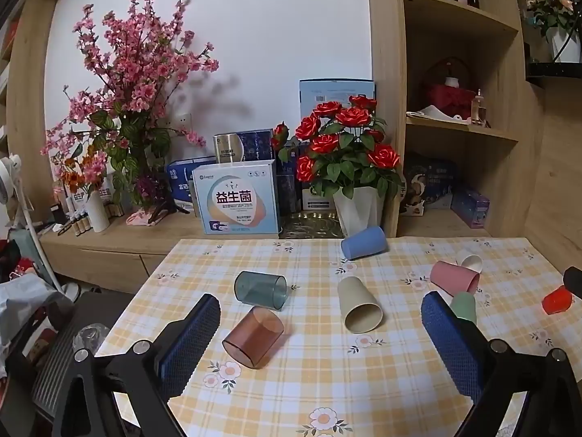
Hauling the brown translucent cup at (253, 337) over to the beige cup at (358, 304), which side of the brown translucent cup at (253, 337) is the trailing side, right or left?
Left
If I exchange the positions of the grey-blue translucent cup at (261, 290) and the pink cup at (454, 277), which way does the grey-blue translucent cup at (261, 290) travel in this photo, left or right?
Right
If you're looking at the grey-blue translucent cup at (261, 290) in the image and want to look at the beige cup at (358, 304) next, which way do you shift your gaze, right or left?
Right
If the brown translucent cup at (253, 337) is to end up where the blue cup at (364, 242) is now, must it go left or right in the camera view?
Right
If I tell someone to run a cable straight from the camera to one object, which needs more cable, the brown translucent cup at (253, 337) or the blue cup at (364, 242)?
The blue cup
Does a push to the right in the image carry the blue cup at (364, 242) toward or away from the pink cup at (454, 277)?
Toward
